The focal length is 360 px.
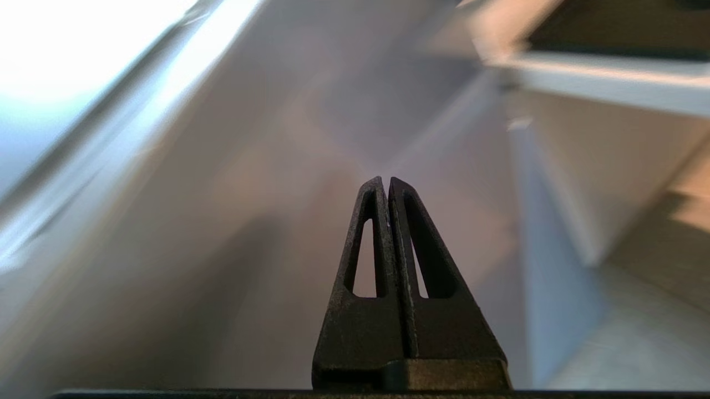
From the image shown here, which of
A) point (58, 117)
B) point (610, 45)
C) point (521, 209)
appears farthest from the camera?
point (521, 209)

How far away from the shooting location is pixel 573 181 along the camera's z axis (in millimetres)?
689

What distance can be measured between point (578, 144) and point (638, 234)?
64.4 centimetres

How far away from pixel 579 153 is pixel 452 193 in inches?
12.16

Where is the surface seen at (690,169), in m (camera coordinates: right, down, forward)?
(0.882, -0.077, 0.928)

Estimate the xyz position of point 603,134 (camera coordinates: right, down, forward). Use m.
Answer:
(0.484, -0.125, 0.689)

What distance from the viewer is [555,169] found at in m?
0.648

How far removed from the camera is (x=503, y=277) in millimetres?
685

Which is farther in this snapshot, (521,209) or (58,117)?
(521,209)

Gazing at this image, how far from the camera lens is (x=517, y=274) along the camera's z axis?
0.703 m

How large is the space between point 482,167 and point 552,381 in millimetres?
727

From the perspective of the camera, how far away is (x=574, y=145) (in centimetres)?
65.7

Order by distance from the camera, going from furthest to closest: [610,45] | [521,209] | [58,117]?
[521,209], [610,45], [58,117]

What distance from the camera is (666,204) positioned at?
1069 mm

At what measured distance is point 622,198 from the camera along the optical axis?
2.633ft

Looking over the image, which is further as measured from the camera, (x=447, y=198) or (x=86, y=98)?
(x=447, y=198)

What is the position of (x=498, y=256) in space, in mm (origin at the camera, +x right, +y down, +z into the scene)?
(264, 105, 655)

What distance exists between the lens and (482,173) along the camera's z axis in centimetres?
56.9

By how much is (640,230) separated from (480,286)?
2.523ft

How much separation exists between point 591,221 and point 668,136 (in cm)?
28.9

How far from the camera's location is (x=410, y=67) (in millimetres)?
428

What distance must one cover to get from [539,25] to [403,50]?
287 millimetres
